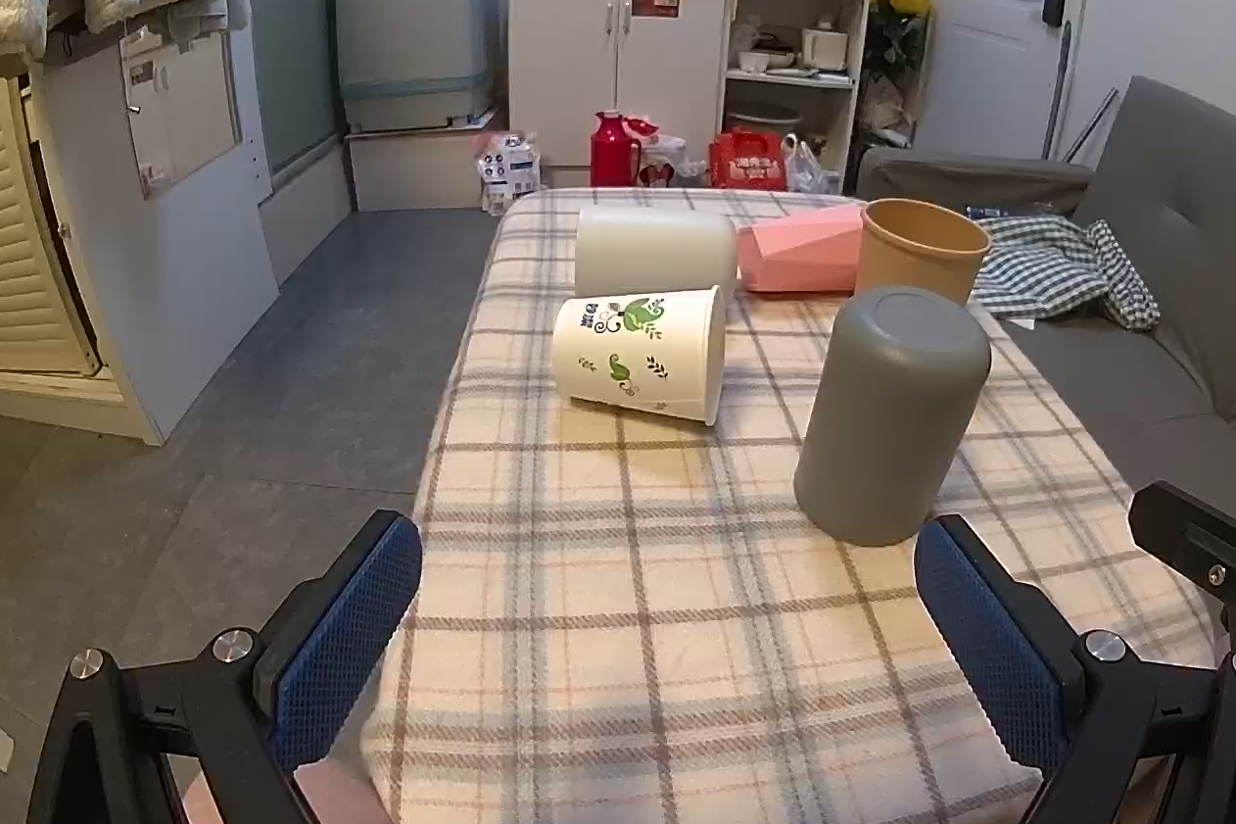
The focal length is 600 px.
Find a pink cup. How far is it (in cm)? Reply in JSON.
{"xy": [802, 255], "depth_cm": 41.9}
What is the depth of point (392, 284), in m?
1.480
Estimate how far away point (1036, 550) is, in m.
0.250
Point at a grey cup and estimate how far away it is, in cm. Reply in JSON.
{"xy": [890, 416], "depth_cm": 22.0}
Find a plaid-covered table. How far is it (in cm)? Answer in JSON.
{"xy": [689, 637], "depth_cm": 21.7}
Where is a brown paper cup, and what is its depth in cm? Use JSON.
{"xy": [920, 260], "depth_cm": 33.4}
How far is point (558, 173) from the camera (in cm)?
199.8
